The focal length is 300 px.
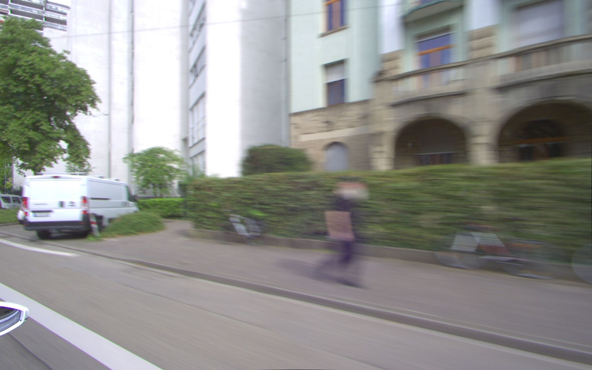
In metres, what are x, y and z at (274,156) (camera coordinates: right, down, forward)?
(-0.70, -1.09, 9.91)

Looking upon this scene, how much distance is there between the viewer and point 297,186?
325 inches

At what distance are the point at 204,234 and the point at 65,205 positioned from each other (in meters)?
5.14

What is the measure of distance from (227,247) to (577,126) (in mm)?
10782

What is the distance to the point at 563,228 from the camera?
500 cm

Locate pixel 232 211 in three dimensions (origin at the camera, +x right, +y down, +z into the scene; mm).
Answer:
(-1961, 612, 9328)

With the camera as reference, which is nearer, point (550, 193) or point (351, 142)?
point (550, 193)

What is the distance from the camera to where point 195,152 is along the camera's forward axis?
880 inches

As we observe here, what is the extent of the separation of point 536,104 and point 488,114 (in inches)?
44.8

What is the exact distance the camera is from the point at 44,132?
734 inches

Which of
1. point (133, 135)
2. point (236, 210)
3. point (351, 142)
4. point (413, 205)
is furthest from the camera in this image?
point (133, 135)

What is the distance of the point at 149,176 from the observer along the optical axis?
19.7 m

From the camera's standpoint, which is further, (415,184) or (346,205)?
(415,184)

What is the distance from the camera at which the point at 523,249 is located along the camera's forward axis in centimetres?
572

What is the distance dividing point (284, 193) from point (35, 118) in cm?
1814

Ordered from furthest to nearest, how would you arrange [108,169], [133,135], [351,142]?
1. [108,169]
2. [133,135]
3. [351,142]

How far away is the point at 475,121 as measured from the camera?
9.10m

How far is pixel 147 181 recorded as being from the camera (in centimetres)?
2007

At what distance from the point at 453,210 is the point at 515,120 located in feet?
19.0

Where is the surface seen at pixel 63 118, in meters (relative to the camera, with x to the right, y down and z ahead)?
(-14.86, -4.41, 19.33)

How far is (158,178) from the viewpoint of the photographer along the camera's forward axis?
20.1m

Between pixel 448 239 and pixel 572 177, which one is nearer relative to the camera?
pixel 572 177

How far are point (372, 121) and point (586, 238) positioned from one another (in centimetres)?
702
